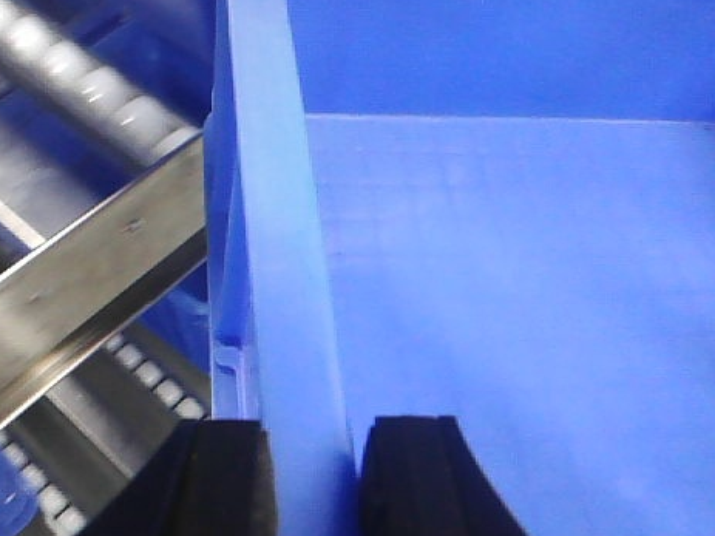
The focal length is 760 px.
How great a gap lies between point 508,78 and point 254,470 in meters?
0.304

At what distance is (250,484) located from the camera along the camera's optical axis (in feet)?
0.313

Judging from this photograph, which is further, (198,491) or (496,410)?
(496,410)

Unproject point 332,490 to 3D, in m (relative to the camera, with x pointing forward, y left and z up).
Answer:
(0.118, 0.004, -0.034)

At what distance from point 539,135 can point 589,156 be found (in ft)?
0.095

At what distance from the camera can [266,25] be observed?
16.6cm

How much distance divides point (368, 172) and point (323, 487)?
10.30 inches

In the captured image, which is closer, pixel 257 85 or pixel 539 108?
pixel 257 85

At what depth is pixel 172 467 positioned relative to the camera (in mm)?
98

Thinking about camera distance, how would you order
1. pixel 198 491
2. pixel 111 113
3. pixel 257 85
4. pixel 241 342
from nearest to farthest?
pixel 198 491 → pixel 257 85 → pixel 241 342 → pixel 111 113

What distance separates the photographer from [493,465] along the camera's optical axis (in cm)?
33.4

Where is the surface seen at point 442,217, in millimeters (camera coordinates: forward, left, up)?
(362, -39, 24)

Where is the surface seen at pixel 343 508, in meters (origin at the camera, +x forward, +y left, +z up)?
(0.116, 0.002, -0.036)

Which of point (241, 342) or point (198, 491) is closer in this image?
point (198, 491)

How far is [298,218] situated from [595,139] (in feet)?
1.086

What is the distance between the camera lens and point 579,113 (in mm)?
416

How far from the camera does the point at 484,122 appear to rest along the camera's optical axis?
405 millimetres

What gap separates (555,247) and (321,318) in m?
0.266

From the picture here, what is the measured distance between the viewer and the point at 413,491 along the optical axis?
0.095m

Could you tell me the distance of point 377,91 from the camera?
370 millimetres

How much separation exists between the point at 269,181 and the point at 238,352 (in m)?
0.189

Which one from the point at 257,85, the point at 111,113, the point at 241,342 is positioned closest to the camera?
the point at 257,85

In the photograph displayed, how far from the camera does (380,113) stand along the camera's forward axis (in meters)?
0.387
